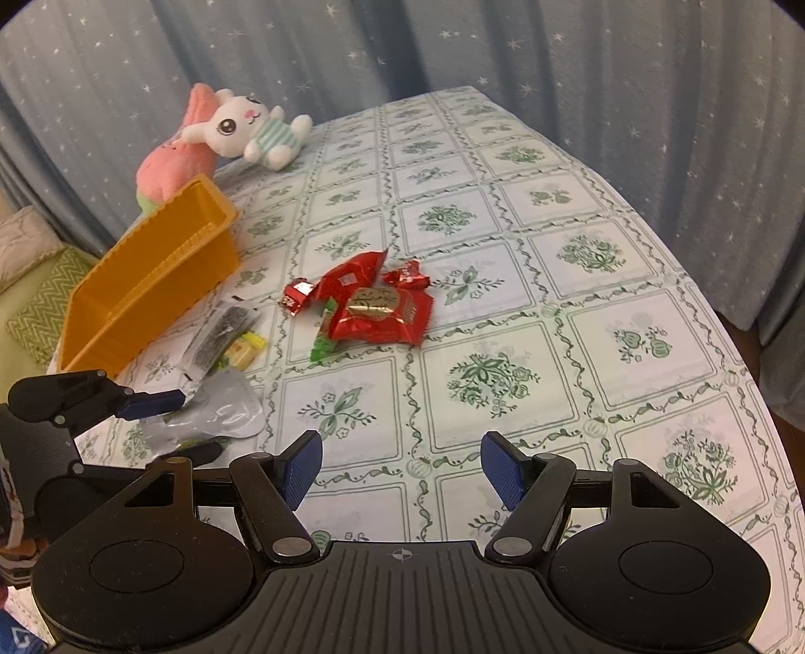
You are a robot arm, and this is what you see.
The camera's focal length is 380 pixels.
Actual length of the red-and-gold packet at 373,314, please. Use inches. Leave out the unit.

2.3

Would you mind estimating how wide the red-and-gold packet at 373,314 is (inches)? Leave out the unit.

1.4

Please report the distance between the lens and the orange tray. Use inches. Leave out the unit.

17.0

